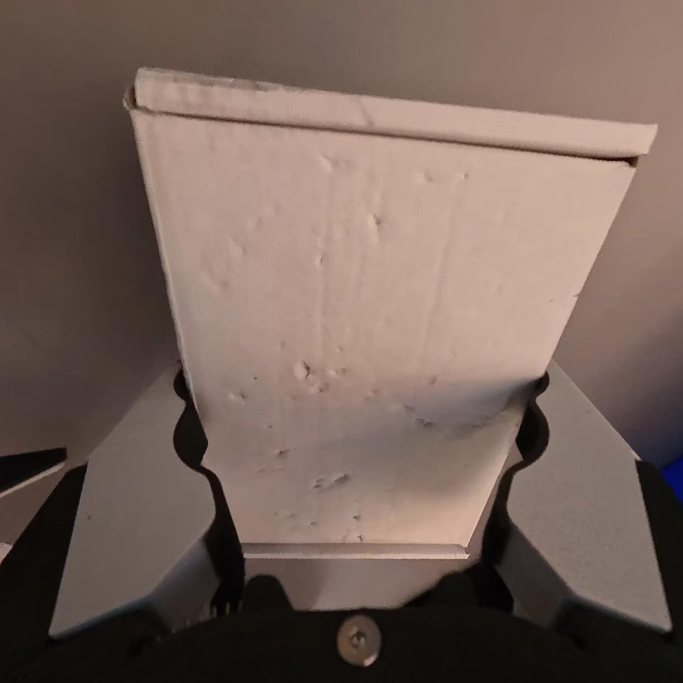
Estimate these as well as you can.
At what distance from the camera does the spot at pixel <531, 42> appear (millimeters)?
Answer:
116 millimeters
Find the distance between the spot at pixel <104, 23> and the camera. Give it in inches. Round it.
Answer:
5 inches
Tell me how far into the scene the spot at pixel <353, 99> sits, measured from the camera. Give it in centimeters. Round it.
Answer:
8 centimeters
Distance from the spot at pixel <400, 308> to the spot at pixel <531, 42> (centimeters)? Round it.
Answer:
9 centimeters
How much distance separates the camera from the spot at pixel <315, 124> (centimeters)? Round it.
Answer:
8 centimeters
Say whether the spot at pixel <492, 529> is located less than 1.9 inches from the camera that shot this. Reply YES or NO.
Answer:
NO
